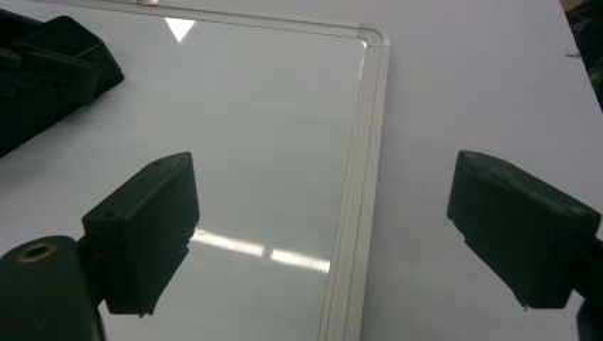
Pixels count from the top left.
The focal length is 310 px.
What's the range from the camera to the surface at x=232, y=26 in centimetres?
=> Roughly 25 cm.
How far are the surface at x=140, y=98 and the surface at x=232, y=26 from each other in centimetres?
=> Roughly 9 cm.
Determine whether the surface at x=495, y=240 is located at a distance greater than 5 cm from the camera. True or false?
=> True.
